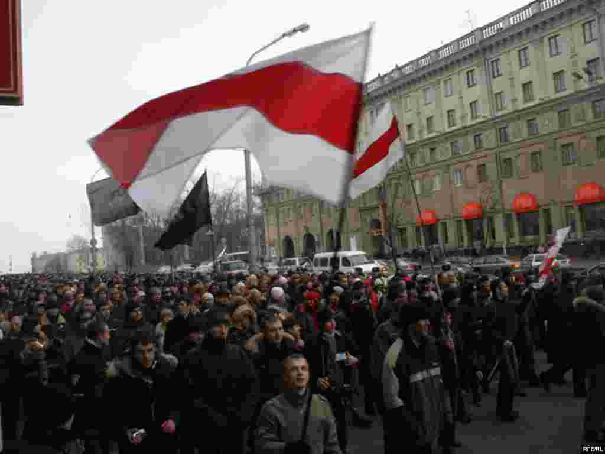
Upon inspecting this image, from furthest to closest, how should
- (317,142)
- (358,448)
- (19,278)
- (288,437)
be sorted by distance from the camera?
(19,278) → (358,448) → (317,142) → (288,437)

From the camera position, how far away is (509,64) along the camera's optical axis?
48219mm

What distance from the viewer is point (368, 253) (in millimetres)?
63812

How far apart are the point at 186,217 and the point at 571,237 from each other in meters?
36.5

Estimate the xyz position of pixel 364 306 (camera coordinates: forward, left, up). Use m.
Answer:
(9.06, -0.89, -1.14)

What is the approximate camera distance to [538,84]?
45.8m

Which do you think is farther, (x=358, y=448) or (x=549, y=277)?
(x=549, y=277)

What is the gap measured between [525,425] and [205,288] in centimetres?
812

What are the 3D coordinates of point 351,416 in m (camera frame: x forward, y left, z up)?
(8.62, -0.67, -2.58)

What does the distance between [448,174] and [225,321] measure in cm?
5142

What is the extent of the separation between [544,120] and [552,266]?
3488cm

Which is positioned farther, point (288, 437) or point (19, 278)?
point (19, 278)

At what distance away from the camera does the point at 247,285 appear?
1453 cm

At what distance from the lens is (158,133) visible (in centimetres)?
505

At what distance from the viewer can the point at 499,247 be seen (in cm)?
4862

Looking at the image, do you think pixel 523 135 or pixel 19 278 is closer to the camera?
pixel 523 135

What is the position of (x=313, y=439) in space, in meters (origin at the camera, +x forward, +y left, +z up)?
(3.85, -0.07, -1.30)

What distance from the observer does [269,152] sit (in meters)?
4.95

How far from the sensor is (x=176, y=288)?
17.4m

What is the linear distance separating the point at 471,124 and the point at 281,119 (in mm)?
49902

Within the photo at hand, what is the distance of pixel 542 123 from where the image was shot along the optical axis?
45531 millimetres

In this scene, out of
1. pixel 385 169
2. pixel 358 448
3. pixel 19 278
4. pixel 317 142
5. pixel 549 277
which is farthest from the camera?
pixel 19 278

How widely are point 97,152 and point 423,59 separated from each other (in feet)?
182
